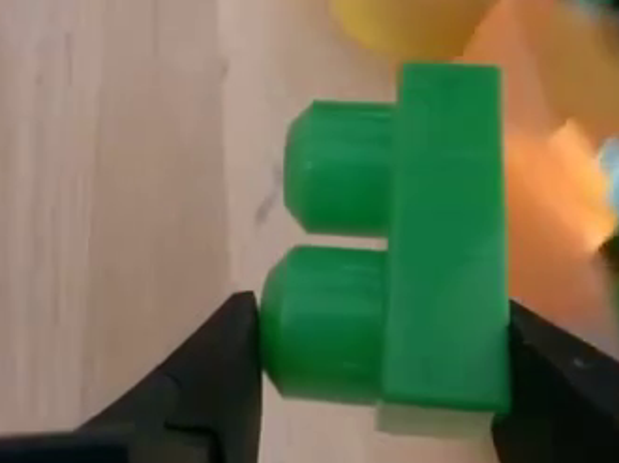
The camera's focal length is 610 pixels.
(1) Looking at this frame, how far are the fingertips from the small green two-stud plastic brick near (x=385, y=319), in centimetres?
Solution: The gap is 1.5 cm.
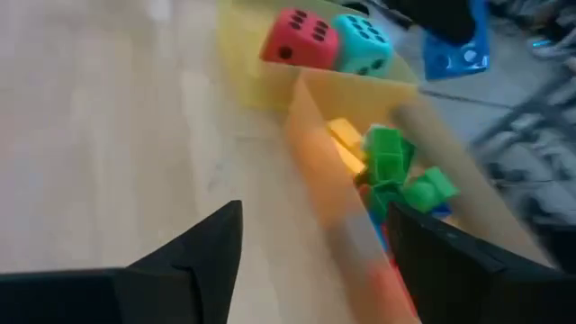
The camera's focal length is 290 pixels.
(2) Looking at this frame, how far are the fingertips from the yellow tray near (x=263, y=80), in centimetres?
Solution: The gap is 23.1 cm.
